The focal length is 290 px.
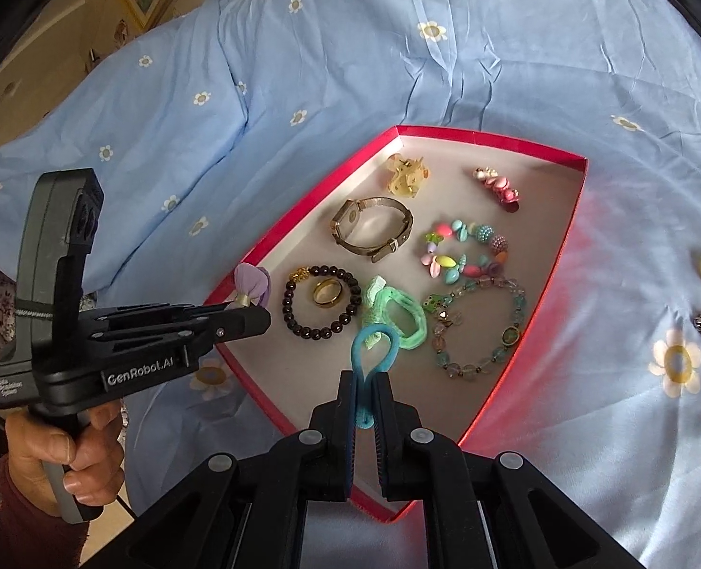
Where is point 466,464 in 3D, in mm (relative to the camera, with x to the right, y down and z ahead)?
(33, 51, 67)

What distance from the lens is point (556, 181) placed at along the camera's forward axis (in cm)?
19.5

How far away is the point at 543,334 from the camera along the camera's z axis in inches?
5.24

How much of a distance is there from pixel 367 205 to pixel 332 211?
1.69 inches

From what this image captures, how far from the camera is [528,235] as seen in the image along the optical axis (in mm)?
178

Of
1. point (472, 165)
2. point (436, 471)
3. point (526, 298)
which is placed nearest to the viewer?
point (436, 471)

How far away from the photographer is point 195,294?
0.274 metres

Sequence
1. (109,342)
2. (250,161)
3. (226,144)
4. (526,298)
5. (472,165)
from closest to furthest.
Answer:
(109,342) < (526,298) < (472,165) < (250,161) < (226,144)

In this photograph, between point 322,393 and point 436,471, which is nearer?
point 436,471

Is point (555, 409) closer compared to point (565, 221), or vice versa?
point (555, 409)

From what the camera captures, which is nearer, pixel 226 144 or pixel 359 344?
pixel 359 344

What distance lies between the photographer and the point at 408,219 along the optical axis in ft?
0.721

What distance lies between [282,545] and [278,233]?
0.792 feet

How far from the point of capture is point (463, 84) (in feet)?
1.178

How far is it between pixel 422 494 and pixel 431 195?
0.754 ft

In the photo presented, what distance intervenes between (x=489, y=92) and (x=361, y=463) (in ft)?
1.558

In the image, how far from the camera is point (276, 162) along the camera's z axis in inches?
17.94

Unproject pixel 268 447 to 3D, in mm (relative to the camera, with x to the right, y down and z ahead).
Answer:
(-52, 100, 156)

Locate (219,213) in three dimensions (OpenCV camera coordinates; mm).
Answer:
(-213, -118, 434)

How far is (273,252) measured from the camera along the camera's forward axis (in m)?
0.256

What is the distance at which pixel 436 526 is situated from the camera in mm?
44

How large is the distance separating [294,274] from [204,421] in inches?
5.23

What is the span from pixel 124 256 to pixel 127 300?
186 millimetres
